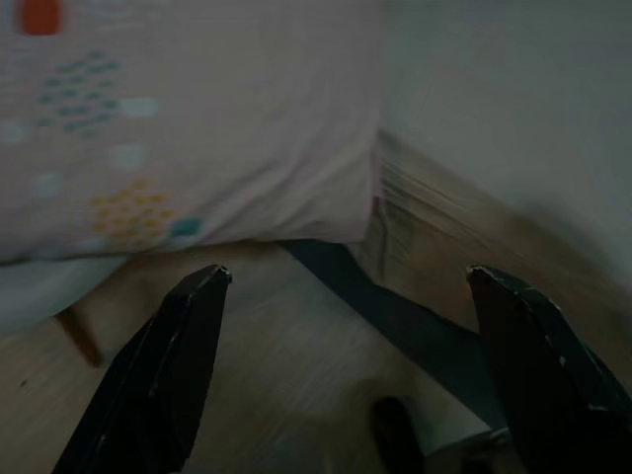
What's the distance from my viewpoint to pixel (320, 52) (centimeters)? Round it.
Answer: 37 cm.
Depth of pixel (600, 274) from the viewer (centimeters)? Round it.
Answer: 38 cm.
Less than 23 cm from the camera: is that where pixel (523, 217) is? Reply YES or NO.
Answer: NO.
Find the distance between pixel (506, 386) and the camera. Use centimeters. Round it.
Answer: 8 cm.
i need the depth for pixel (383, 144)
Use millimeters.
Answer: 430 mm.
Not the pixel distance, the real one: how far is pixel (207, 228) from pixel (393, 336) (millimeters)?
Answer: 536 mm.
